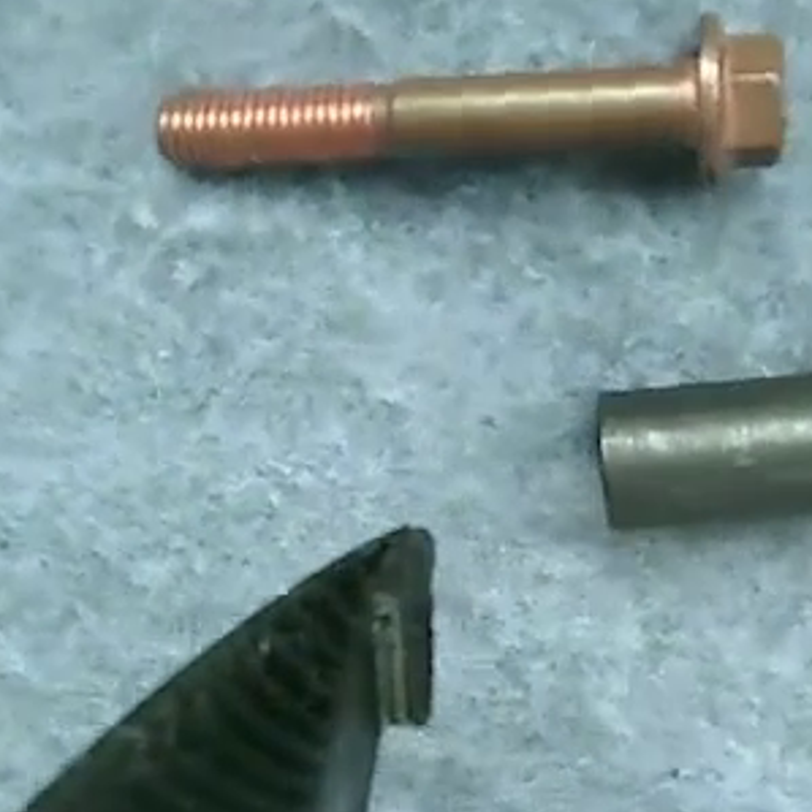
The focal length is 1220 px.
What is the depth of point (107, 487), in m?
0.166
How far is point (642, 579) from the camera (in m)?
0.164
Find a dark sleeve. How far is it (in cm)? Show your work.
Location: (748, 446)
Edges: (737, 380), (750, 518)
Size in the image = √((750 - 737)² + (518 - 380)²) = 139 px
Actual size ≈ 1.7 cm
Depth = focal length × actual size / size in the image = 1220 × 1.7 / 139 = 14.9 cm
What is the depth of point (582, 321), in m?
0.156
